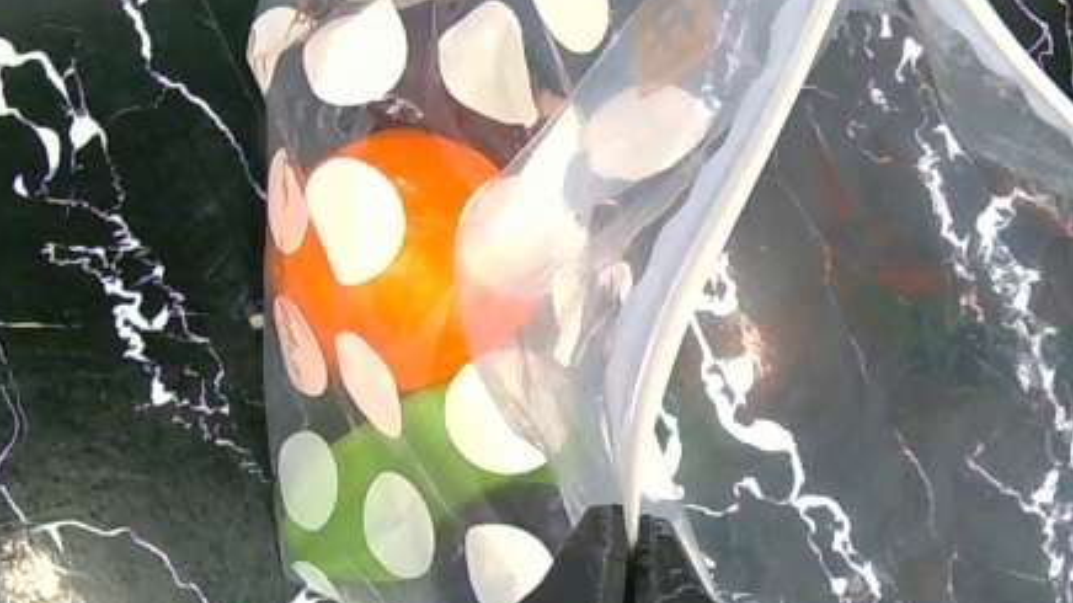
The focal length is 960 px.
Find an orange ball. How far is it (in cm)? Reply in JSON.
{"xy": [372, 267], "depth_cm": 23.0}
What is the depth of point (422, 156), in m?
0.233
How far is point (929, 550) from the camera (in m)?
0.408
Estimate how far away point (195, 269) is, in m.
0.299
